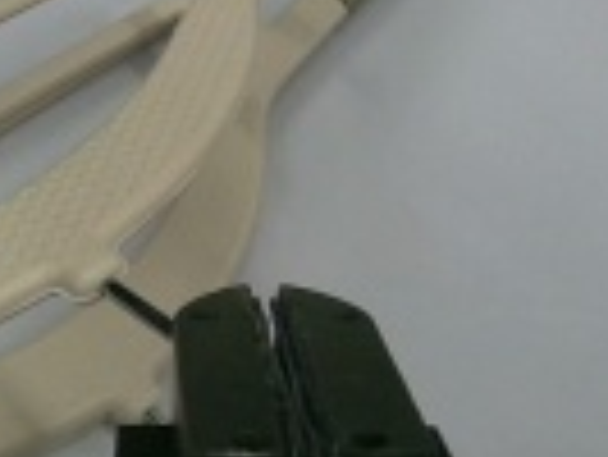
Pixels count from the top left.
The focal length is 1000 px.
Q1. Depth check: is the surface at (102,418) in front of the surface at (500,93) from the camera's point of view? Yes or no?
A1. yes

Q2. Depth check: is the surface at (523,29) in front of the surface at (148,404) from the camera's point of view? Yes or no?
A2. no

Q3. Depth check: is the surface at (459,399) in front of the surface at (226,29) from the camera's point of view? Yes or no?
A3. no

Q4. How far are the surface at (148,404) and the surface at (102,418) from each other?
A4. approximately 0.3 inches

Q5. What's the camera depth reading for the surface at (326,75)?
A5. approximately 9.2 inches

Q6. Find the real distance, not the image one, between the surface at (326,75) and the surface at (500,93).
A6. approximately 1.6 inches

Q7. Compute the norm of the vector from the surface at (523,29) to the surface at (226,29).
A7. approximately 4.6 inches

